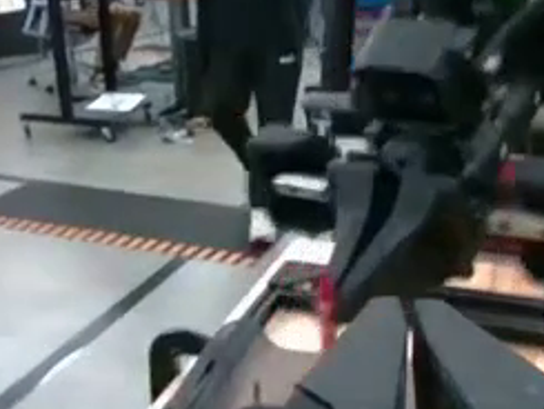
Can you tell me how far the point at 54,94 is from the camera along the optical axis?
16.633 feet

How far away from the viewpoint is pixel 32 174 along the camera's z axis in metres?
3.85

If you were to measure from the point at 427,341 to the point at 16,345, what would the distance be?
7.994 ft

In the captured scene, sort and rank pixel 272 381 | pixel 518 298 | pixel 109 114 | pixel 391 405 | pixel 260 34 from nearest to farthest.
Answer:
pixel 391 405 < pixel 272 381 < pixel 518 298 < pixel 260 34 < pixel 109 114

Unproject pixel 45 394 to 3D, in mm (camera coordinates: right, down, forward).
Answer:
(-632, 535, 2092)

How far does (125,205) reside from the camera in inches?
134.61

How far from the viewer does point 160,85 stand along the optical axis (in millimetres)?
5084

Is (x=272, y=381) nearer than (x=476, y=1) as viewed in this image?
No

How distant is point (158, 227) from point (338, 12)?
7.169ft

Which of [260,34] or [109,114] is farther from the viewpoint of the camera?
[109,114]

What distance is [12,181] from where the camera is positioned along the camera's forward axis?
3786mm

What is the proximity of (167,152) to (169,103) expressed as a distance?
63.6 cm

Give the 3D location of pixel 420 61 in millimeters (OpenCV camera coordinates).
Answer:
(67, -64, 319)

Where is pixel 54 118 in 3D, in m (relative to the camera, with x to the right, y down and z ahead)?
(-1.323, -0.525, 4.567)

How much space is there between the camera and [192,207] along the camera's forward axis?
3.36 m

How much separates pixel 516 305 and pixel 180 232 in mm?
2471

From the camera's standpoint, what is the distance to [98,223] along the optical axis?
10.595ft

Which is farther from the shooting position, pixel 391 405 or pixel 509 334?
pixel 509 334

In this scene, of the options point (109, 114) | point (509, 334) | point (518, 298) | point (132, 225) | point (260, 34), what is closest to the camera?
point (509, 334)

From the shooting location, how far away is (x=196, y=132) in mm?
4481

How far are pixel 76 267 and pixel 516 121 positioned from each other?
2620 millimetres

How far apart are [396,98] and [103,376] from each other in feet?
6.48

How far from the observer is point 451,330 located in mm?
91
